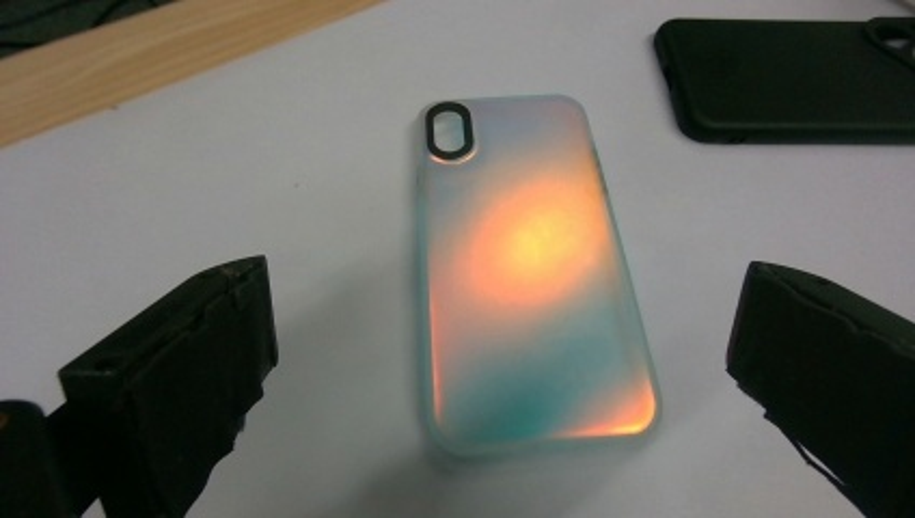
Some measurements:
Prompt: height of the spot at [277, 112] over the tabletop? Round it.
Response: about 0 centimetres

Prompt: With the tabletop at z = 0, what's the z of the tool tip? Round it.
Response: about 5 centimetres

